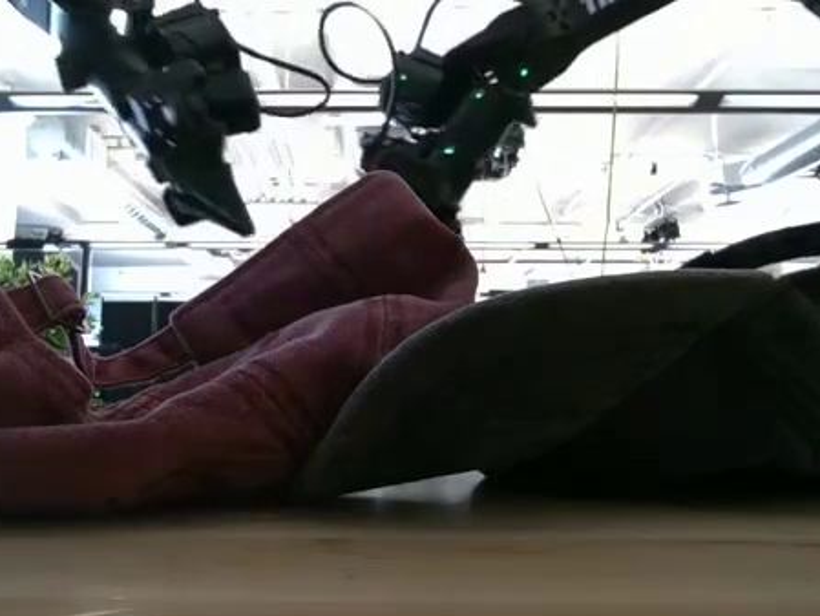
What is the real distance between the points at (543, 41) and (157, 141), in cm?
34.5
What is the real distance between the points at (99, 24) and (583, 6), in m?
0.42
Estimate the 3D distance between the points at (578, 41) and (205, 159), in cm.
34.9
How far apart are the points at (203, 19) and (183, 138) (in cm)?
15.9
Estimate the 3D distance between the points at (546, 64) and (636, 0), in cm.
8.5
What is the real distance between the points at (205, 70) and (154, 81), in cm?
3.8
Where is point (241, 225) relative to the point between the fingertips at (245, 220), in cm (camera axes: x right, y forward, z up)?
-0.5, 0.9, -0.3
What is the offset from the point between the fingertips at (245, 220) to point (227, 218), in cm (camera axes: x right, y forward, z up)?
-1.7, 1.0, 0.3
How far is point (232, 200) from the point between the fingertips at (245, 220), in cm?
2.1
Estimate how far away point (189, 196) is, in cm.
51.1
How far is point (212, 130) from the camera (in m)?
0.47
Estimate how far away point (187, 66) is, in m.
0.42
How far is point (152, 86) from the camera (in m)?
0.41
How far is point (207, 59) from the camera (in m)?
0.55
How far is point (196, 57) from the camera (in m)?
0.43
